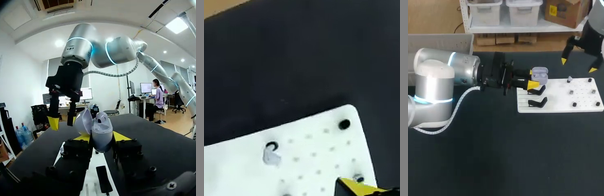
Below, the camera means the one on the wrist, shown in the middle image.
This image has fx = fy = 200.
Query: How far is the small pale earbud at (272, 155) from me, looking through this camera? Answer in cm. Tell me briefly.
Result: Somewhere near 17.7 centimetres.
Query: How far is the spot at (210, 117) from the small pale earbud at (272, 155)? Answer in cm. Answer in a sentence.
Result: It comes to 10.3 centimetres.
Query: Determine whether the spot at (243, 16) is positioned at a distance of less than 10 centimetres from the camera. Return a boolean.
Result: false
